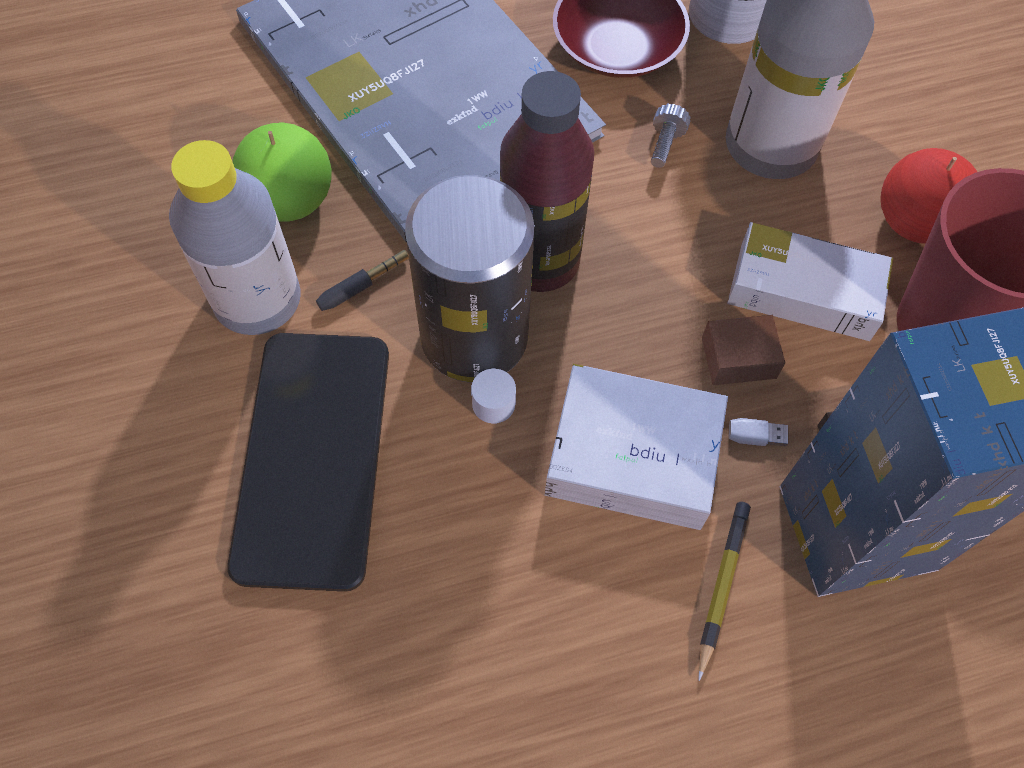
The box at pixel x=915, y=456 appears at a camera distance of 419 millimeters.
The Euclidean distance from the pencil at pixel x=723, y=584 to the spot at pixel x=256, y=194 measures 329 millimeters.
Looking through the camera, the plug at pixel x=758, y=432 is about 592 millimeters away.
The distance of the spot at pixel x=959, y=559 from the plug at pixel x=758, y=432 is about 130 millimeters.
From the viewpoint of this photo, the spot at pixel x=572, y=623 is 551 millimeters away.
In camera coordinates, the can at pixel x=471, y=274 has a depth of 505 millimeters.
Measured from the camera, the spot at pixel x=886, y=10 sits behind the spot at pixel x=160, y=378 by 139 millimeters.
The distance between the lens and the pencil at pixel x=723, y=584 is 554 millimeters.
